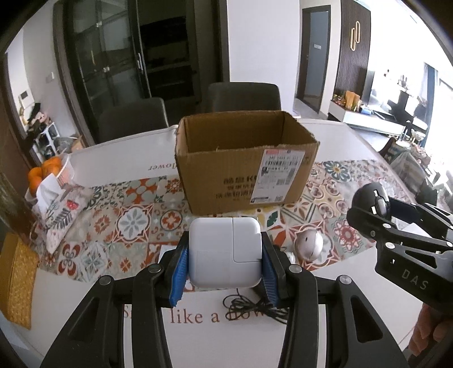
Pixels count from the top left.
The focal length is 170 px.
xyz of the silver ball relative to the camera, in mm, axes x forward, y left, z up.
[269, -147, -92]
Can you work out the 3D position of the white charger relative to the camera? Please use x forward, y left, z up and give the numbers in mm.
[95, 0, -34]
